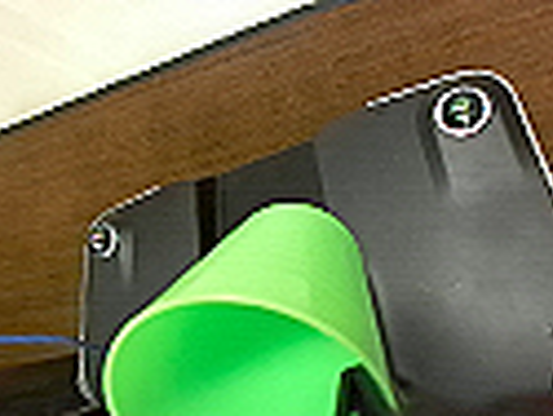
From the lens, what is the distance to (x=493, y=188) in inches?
15.06

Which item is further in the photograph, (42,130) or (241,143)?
(42,130)

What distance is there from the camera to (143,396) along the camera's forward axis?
15.6 cm

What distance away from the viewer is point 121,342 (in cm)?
14.3

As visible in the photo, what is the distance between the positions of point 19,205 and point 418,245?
955 millimetres

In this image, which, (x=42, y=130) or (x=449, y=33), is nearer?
(x=449, y=33)

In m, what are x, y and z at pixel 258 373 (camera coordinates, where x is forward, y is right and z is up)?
(0.182, -0.008, -0.075)

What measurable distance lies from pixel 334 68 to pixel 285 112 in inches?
4.87

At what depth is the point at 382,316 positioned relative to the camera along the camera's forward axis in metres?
0.400

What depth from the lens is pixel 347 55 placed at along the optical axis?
0.735m

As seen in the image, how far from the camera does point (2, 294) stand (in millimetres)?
987

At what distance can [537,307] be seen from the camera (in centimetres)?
33.6

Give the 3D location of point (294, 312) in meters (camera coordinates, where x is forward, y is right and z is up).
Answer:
(0.123, 0.006, -0.032)

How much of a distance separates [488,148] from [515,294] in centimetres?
14.7

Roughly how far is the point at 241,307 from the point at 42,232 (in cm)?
92.7

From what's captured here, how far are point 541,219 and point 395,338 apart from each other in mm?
179

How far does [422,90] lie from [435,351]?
280 mm

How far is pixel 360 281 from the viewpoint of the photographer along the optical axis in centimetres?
18.2

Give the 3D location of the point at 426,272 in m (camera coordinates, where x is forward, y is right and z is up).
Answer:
(0.393, 0.152, -0.065)

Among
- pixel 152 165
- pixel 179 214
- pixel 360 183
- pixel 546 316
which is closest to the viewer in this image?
pixel 546 316

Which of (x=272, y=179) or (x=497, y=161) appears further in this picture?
(x=272, y=179)

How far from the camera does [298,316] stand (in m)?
0.123

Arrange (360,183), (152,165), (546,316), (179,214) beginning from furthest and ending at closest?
(152,165)
(179,214)
(360,183)
(546,316)
